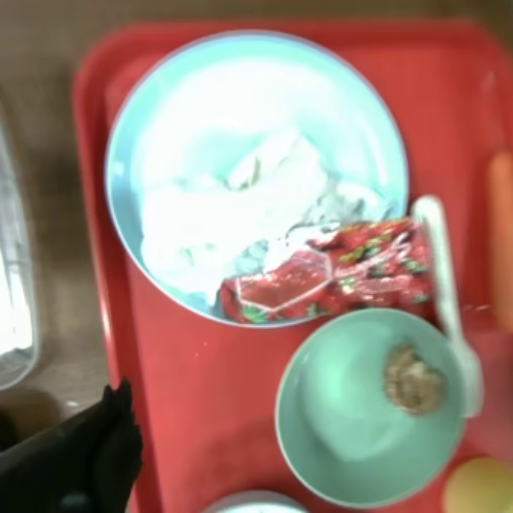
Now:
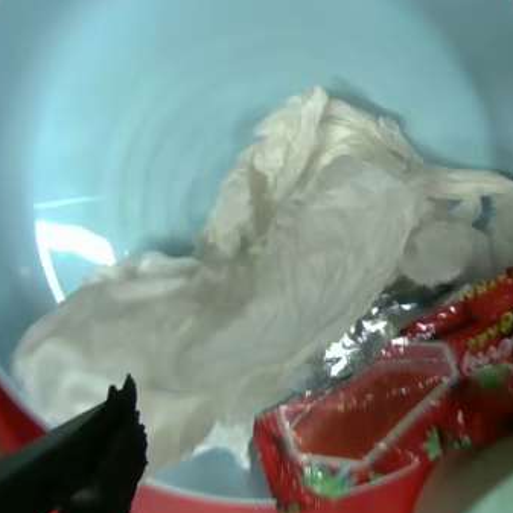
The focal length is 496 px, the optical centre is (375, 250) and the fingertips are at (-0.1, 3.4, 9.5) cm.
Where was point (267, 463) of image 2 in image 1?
[224, 302]
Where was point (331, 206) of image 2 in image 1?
[289, 182]
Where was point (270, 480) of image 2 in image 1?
[224, 310]
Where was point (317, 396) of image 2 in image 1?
[257, 276]
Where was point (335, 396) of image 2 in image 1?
[266, 277]
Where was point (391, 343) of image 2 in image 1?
[301, 248]
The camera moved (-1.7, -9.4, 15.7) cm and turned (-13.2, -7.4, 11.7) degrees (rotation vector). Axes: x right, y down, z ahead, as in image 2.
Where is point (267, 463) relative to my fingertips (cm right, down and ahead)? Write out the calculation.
Match in image 1: (224, 302)
Lens distortion: small
With the camera's turn undone = (224, 302) rotated by (13.2, 7.4, -11.7) degrees = (294, 210)
Parallax in y = 210 - 463 = -253 px
Pixels from centre = 210 - 250 = -40 px
Depth = (focal length * move down - pixels from centre * move ahead) / parallax = (496 * (-9.4) - (-40) * 15.7) / (-253) = (-4662.4 - (-628)) / (-253) = -4034.4 / (-253) = 15.9 cm
Right of the camera = (x - centre x) * depth / focal length = (267 - 375) * 15.9 / 496 = -3.5 cm
Down from the camera = (y - centre y) * depth / focal length = (463 - 250) * 15.9 / 496 = 6.8 cm
From the fingertips = (right, down, depth) - fingertips = (-3.5, 6.8, 15.9) - (-0.1, 3.4, 9.5) = (-3.4, 3.4, 6.4) cm
Between the fingers? no
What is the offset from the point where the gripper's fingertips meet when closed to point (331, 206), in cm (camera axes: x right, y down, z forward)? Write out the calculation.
Match in image 1: (289, 182)
Lens distortion: small
With the camera's turn undone = (289, 182) rotated by (13.2, 7.4, -11.7) degrees = (326, 76)
Parallax in y = 76 - 206 = -130 px
Pixels from centre = 76 - 250 = -174 px
Depth = (focal length * move down - pixels from centre * move ahead) / parallax = (496 * (-9.4) - (-174) * 15.7) / (-130) = (-4662.4 - (-2731.8)) / (-130) = -1930.6 / (-130) = 14.9 cm
Right of the camera = (x - centre x) * depth / focal length = (331 - 375) * 14.9 / 496 = -1.3 cm
Down from the camera = (y - centre y) * depth / focal length = (206 - 250) * 14.9 / 496 = -1.3 cm
From the fingertips = (right, down, depth) - fingertips = (-1.3, -1.3, 14.9) - (-0.1, 3.4, 9.5) = (-1.2, -4.7, 5.4) cm
Between the fingers? no
